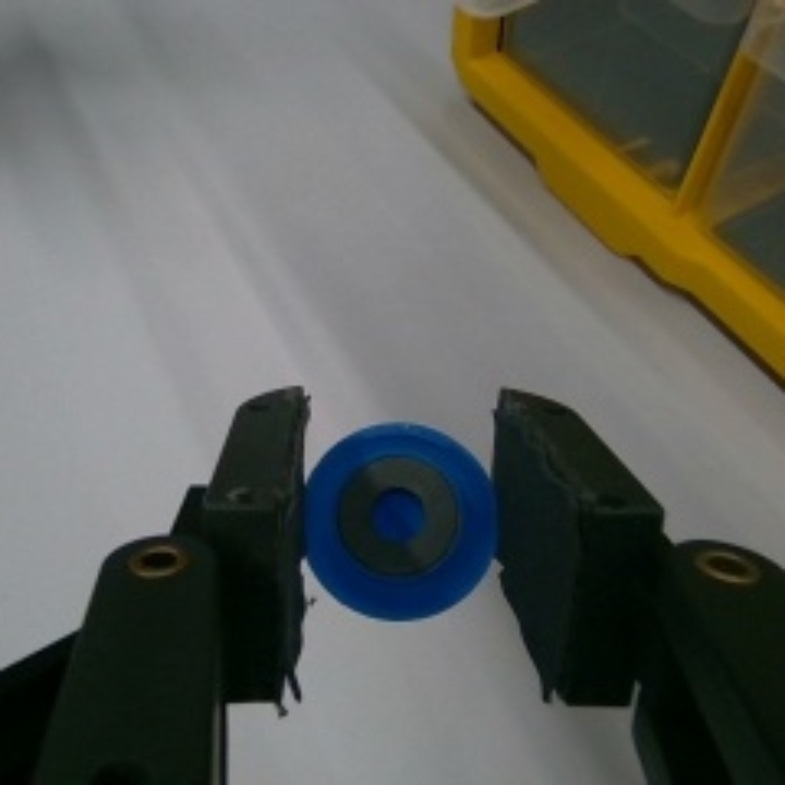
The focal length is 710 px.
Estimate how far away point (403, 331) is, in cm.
26.2
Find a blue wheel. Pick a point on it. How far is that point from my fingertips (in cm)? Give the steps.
Where the fingertips would meet: at (385, 433), depth ≈ 11.2 cm
Blue wheel: at (400, 492), depth ≈ 8.9 cm
Forward = object depth - fingertip depth = 8.9 - 11.2 = -2.3 cm
Right of the fingertips ≈ 0.0 cm
Down from the fingertips ≈ 0.6 cm
Total distance = √(forward² + right² + down²) = √((-2.3)² + 0.0² + 0.6²) = 2.4 cm
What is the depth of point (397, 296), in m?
0.271
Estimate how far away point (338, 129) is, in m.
0.331
